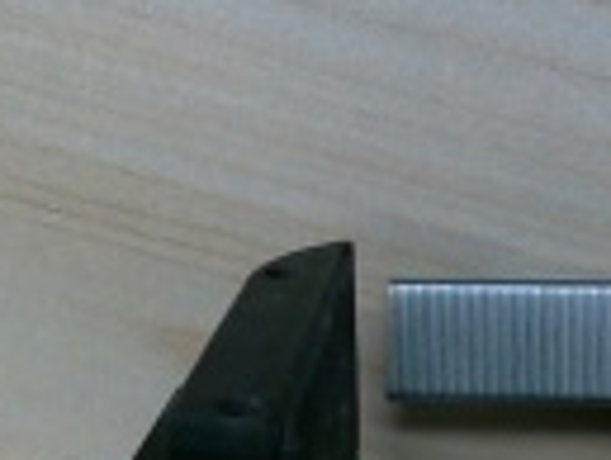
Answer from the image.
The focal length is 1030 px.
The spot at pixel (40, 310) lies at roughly five inches from the camera.
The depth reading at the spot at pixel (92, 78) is five inches.
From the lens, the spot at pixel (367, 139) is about five inches away.
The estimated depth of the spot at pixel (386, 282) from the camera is five inches.
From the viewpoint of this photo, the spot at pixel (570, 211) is five inches away.
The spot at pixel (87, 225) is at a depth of five inches.
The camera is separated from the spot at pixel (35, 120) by five inches.
